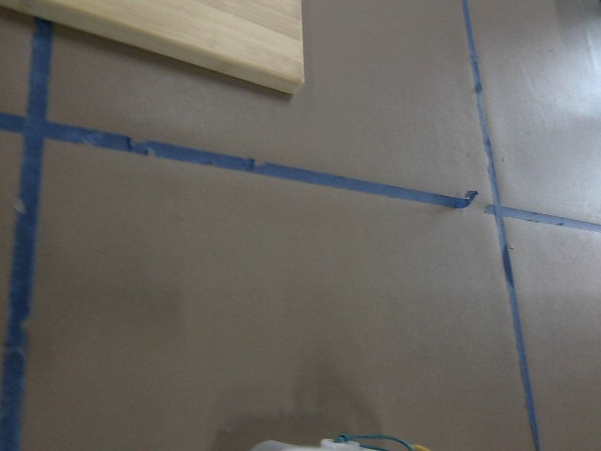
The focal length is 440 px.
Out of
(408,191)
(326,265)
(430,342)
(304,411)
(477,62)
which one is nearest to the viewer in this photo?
(304,411)

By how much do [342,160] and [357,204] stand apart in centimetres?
3.8

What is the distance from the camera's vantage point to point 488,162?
0.43m

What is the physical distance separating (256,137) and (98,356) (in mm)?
177

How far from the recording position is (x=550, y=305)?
1.402 ft

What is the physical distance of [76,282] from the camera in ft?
0.80

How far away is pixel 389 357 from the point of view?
0.33 meters

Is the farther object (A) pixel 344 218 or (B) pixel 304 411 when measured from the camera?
(A) pixel 344 218

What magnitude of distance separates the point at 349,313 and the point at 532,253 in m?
0.23

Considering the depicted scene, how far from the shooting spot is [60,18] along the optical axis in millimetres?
266

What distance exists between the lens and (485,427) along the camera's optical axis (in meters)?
0.35

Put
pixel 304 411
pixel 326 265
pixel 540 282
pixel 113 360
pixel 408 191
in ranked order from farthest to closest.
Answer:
pixel 540 282
pixel 408 191
pixel 326 265
pixel 304 411
pixel 113 360

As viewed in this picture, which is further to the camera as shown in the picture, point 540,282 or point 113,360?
point 540,282

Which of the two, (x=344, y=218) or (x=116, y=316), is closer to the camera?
(x=116, y=316)

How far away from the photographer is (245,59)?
0.31 m

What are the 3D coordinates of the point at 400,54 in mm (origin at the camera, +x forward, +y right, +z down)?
(413, 94, -165)

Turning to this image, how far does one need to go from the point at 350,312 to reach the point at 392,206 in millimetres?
100

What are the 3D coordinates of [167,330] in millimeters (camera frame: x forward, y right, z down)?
(262, -80, 61)

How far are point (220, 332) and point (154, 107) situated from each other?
15.3 cm

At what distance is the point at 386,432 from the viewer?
0.31 m

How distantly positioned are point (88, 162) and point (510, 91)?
434 millimetres

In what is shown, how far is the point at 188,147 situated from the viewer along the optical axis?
0.29m

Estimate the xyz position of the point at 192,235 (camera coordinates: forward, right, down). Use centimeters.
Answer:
(28.1, -7.0, 0.5)
